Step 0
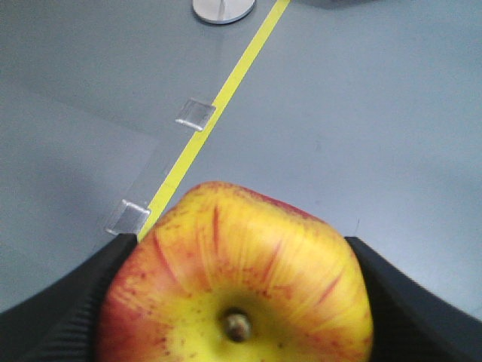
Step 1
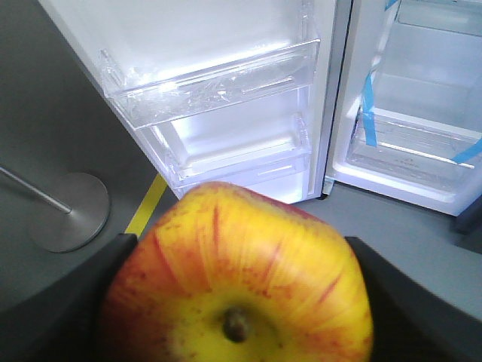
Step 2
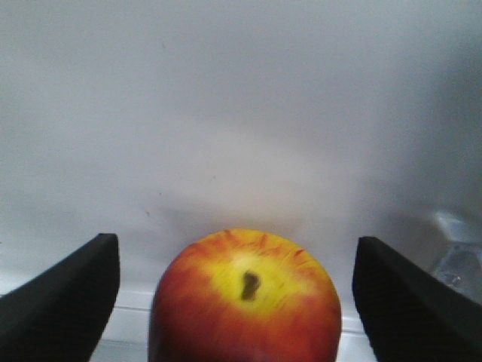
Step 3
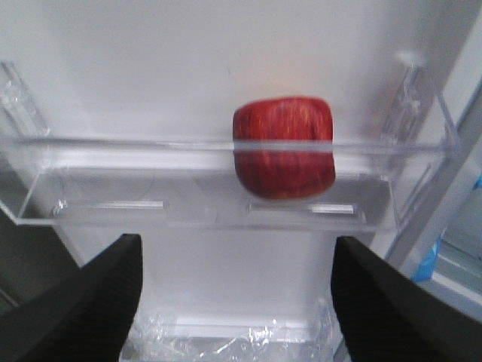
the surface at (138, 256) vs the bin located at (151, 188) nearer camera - The surface at (138, 256)
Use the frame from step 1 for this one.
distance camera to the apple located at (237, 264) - 3.3 inches
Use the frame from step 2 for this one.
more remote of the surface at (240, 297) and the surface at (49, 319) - The surface at (240, 297)
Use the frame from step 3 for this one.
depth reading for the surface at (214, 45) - 9.2 inches
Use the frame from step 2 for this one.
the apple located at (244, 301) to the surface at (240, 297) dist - 0.1 inches
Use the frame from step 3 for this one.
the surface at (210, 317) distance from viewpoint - 20.4 inches
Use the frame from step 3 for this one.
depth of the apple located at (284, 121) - 7.9 inches
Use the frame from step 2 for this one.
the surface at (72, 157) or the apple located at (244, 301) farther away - The surface at (72, 157)
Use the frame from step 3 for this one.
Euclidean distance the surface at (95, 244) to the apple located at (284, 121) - 10.2 inches
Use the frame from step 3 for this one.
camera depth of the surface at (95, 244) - 14.6 inches
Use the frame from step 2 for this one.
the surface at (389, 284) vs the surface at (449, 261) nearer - The surface at (389, 284)
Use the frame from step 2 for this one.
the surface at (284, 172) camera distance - 6.7 inches
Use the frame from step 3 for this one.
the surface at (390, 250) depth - 12.9 inches
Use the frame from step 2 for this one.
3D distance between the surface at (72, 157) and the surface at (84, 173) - 0.3 inches
